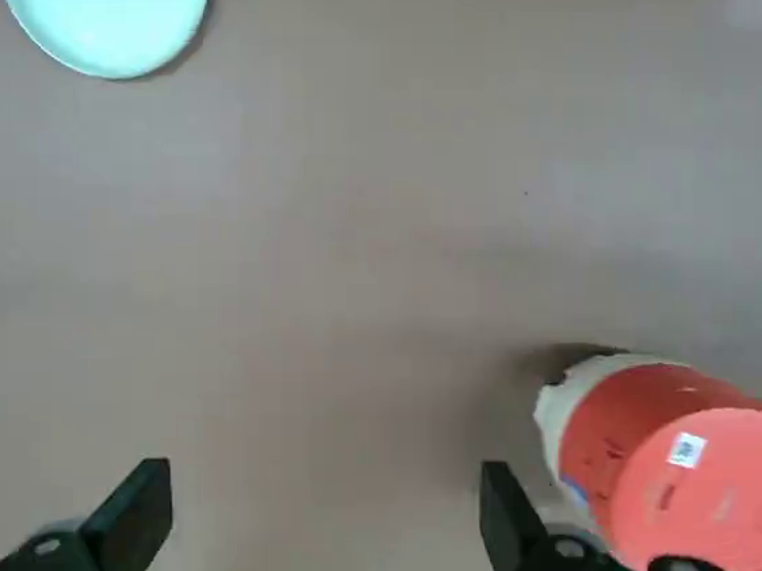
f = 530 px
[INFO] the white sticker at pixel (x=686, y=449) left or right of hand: right
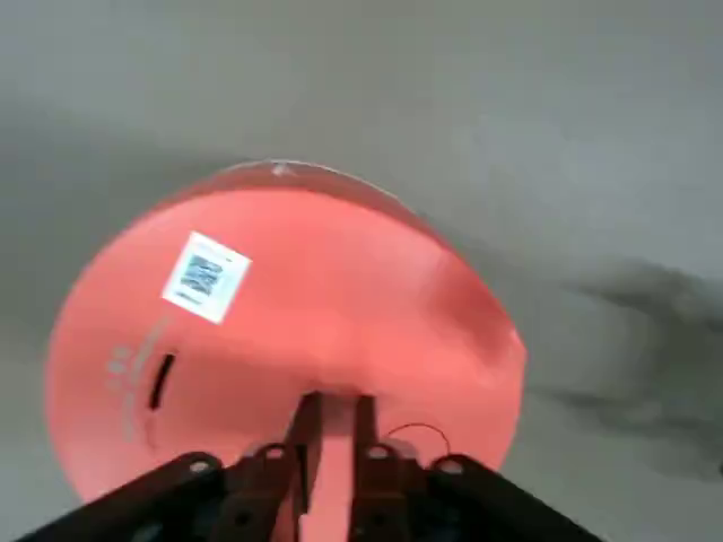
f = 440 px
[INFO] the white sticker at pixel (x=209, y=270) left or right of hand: left
